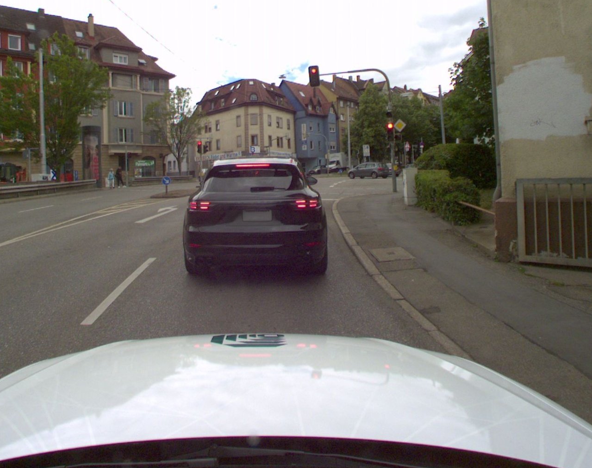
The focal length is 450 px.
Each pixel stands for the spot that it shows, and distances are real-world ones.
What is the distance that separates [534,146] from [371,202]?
27.3 ft

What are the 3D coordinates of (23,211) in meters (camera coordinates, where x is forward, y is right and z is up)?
(15.35, -9.99, 0.77)

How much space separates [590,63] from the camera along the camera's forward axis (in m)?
6.05

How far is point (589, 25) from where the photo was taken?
19.6 ft

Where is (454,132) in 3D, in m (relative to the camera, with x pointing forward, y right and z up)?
(17.02, 5.71, 3.78)

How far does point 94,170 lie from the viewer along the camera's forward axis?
32181 millimetres

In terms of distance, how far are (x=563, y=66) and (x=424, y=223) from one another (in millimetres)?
4198

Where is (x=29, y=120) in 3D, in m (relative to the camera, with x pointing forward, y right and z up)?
(26.35, -17.26, 7.11)

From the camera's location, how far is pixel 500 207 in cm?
666

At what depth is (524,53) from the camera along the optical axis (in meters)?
6.33

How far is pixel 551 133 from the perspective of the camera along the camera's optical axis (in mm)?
6358

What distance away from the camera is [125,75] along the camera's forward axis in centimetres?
5042

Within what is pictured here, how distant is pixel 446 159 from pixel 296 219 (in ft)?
38.6

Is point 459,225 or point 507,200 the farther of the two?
point 459,225

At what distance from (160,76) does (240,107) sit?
52.9ft

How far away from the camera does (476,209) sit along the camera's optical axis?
919cm

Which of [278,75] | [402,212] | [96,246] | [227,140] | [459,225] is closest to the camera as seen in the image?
[96,246]

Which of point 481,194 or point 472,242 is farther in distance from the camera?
point 481,194

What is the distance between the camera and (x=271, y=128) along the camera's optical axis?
230ft

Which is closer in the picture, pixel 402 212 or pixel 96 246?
pixel 96 246

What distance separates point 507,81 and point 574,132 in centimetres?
106

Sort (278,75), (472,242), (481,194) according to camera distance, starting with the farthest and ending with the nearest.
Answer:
(278,75)
(481,194)
(472,242)

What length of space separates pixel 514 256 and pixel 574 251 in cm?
68
